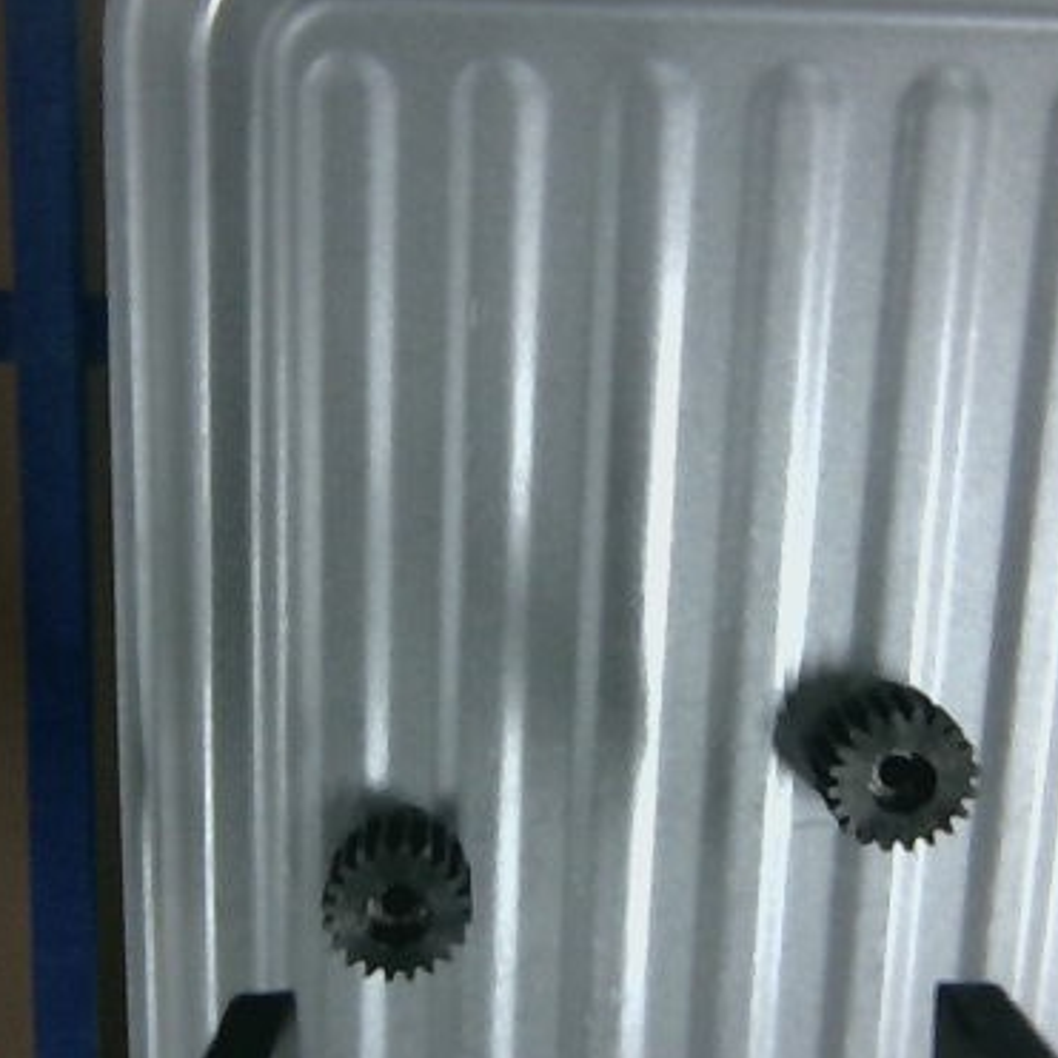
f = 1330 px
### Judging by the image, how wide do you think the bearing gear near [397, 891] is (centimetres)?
2.3 centimetres

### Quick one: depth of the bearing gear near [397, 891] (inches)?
7.7 inches

